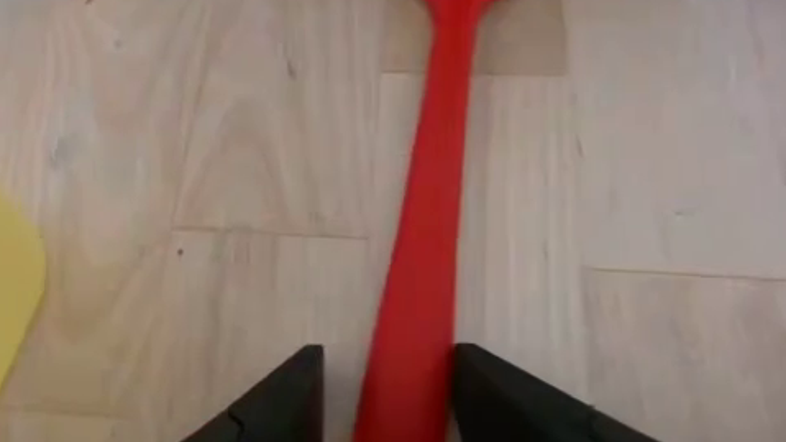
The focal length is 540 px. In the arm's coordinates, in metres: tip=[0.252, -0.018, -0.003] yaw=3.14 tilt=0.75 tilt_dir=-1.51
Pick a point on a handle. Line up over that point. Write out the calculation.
Handle: at (424, 271)
Going straight down, the gripper lands at: (387, 367)
Offset right in the image ≈ 0.008 m
Offset up in the image ≈ 0.020 m
Image right, in the arm's axes = (cos(yaw), sin(yaw)) = (cos(3.14), sin(3.14)) = (-1.000, 0.002)
Image up, in the arm's axes = (-sin(yaw), cos(yaw)) = (-0.002, -1.000)
Move = offset right × image right + offset up × image up = 0.008 × (-1.000, 0.002) + 0.020 × (-0.002, -1.000) = (-0.008, -0.020) m
Target = tip + move = (0.252, -0.018) + (-0.008, -0.020) = (0.244, -0.038) m
Length of the move = √((-0.008)² + (-0.020)²) = 0.022 m
Lined up to begin with (within 0.02 m)? 0.022 ≥ 0.02, so no
